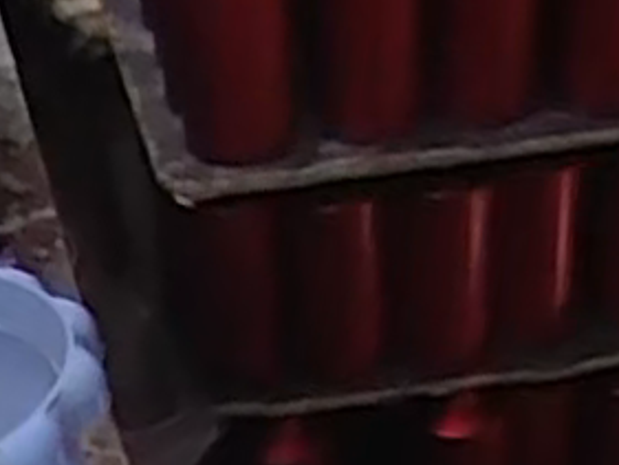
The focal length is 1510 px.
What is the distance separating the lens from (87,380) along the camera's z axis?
1.657ft

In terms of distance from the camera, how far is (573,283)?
4.570 ft

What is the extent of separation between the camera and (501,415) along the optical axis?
1316mm

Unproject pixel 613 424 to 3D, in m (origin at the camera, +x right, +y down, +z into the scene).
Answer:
(0.274, 0.173, 1.367)

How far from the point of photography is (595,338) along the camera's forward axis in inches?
52.41

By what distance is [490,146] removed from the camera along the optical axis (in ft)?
3.725

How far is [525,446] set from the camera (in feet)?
4.433

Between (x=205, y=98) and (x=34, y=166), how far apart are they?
1.214 feet

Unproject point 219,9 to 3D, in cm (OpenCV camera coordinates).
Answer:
(-6.8, -16.8, 114.7)

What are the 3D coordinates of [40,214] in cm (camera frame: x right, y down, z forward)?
(-15.3, -1.0, 85.7)

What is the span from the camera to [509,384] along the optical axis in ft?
4.247

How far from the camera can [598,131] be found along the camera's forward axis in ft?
3.805

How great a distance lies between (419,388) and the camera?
1.272m

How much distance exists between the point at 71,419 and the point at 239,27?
718mm

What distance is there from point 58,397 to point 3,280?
0.078 m
